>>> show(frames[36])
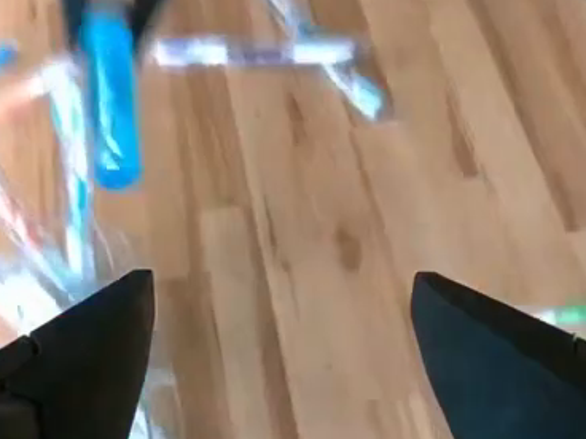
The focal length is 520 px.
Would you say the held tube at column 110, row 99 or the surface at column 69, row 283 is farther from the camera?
The surface at column 69, row 283
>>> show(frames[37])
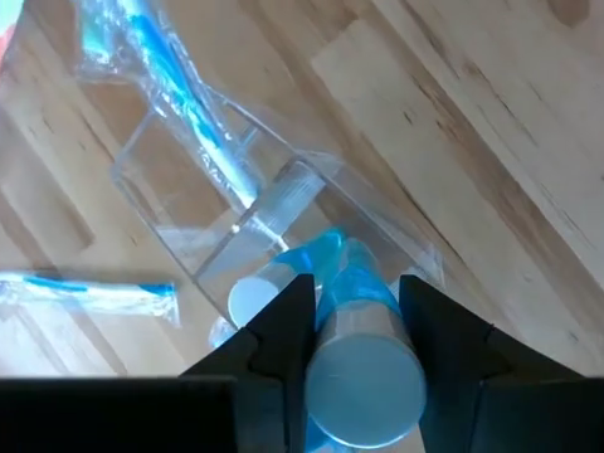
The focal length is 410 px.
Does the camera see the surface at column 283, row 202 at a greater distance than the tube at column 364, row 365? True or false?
True
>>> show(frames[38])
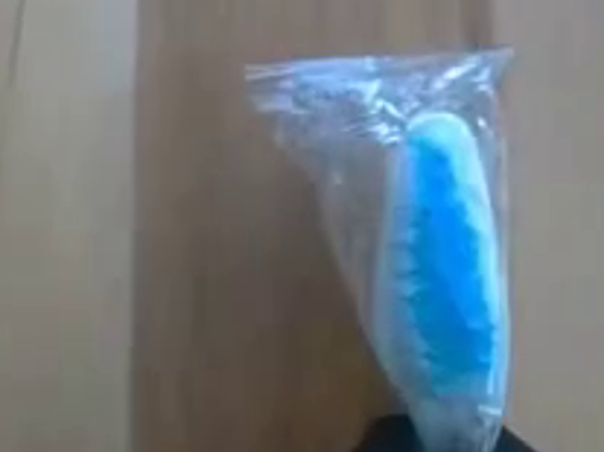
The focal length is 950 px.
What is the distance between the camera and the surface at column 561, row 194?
9.2 centimetres
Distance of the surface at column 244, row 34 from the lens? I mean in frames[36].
47.1 centimetres
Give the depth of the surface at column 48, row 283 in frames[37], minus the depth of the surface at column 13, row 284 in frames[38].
19.5 centimetres
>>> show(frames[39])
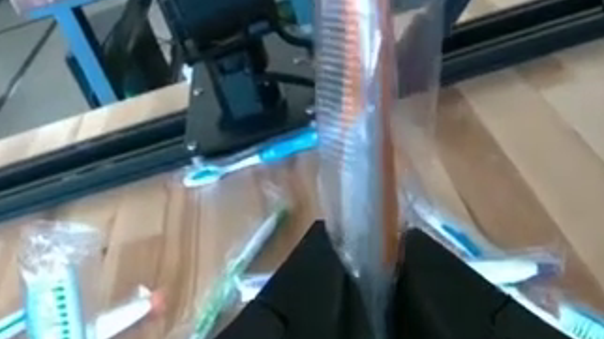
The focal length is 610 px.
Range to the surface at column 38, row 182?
56.7 centimetres
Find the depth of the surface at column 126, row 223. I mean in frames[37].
27.0 centimetres
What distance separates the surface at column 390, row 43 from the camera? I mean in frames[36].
45.9 centimetres
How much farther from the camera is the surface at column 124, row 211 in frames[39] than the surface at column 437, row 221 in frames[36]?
11.4 centimetres
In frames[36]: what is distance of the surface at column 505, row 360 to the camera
8.0 centimetres
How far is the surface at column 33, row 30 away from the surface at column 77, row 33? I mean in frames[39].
321.0 centimetres
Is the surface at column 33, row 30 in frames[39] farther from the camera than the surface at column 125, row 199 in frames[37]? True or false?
True
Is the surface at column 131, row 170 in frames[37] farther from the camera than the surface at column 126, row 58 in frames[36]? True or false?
True
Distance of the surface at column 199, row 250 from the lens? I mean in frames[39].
44.7 centimetres
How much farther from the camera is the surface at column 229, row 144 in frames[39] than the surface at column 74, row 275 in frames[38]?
42.7 centimetres
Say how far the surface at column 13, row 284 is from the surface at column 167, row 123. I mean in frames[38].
2.1 centimetres
